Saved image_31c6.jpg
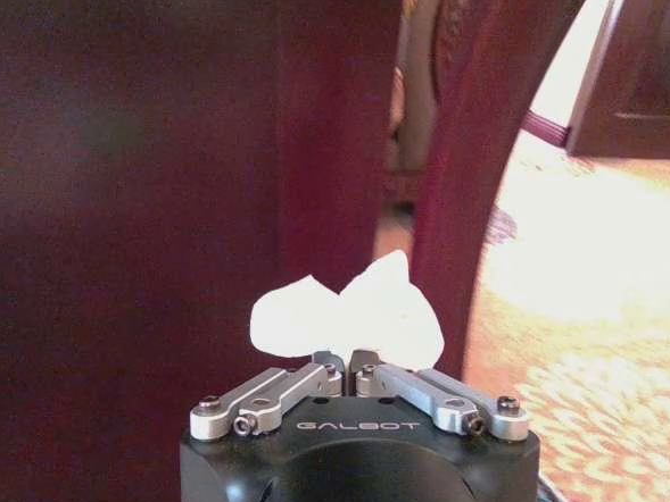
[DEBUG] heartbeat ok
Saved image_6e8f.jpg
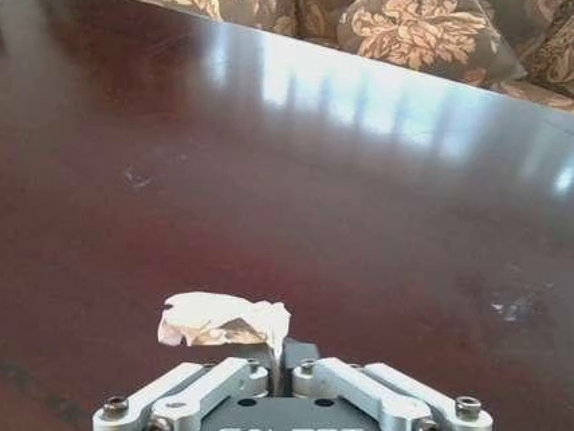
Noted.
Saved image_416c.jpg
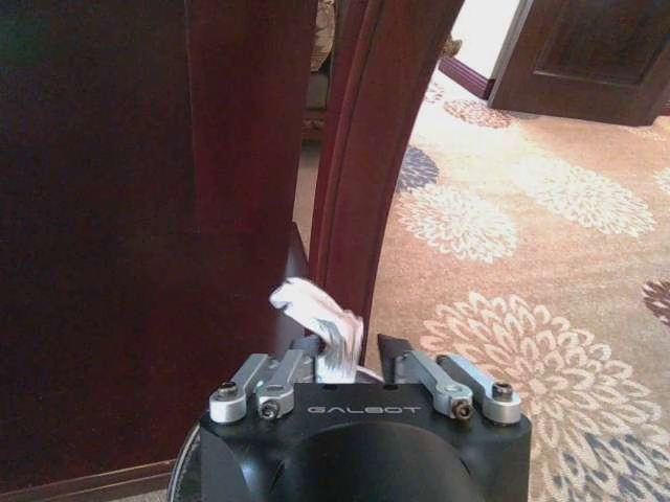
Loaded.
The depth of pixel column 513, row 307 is 0.9 m.
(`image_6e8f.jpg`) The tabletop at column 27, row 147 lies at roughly 0.3 m from the camera.
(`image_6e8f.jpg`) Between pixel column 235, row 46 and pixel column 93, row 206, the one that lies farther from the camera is pixel column 235, row 46.
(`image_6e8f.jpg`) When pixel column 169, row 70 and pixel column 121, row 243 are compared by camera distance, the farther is pixel column 169, row 70.
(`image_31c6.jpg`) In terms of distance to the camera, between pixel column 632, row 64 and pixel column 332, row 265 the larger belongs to pixel column 632, row 64.
